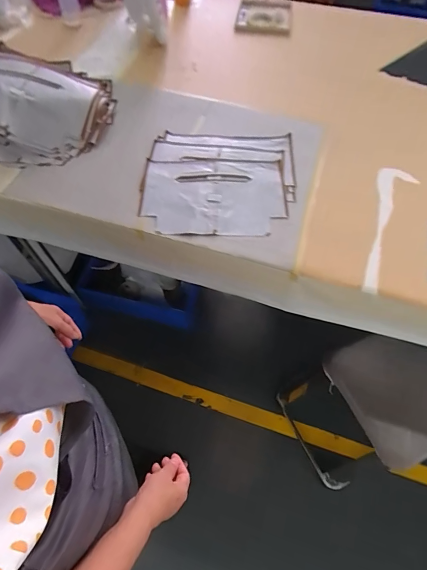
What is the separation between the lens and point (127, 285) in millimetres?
1448

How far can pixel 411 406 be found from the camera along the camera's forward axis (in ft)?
2.596

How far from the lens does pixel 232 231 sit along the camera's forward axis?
76.5 cm

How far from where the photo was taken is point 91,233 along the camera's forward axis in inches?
33.33

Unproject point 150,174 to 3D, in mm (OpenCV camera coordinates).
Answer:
(-154, -269, 837)

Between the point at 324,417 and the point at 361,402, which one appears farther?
the point at 324,417

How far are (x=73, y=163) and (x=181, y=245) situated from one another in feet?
1.240

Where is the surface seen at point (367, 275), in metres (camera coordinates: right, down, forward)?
(0.353, -0.021, 0.789)

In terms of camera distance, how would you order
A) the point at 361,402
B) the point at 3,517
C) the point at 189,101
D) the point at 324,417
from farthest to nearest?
the point at 324,417
the point at 189,101
the point at 361,402
the point at 3,517

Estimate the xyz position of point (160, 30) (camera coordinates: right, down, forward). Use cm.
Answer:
(-16.1, -76.5, 103.9)

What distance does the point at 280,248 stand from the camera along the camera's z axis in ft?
2.478

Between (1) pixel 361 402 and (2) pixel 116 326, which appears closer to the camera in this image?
(1) pixel 361 402

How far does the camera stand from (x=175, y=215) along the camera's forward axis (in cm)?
78.8

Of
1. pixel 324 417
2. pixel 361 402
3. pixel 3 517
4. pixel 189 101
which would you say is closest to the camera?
pixel 3 517

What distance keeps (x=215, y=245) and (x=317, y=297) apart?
249 millimetres

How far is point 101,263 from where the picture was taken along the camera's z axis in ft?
4.463

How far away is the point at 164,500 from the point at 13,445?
0.349 meters

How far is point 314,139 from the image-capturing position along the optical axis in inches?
36.28

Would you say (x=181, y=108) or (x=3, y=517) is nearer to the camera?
(x=3, y=517)

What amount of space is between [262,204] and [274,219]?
0.045 m

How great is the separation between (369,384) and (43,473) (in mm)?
774

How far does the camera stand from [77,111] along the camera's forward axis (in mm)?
874

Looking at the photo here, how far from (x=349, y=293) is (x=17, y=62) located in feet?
3.225
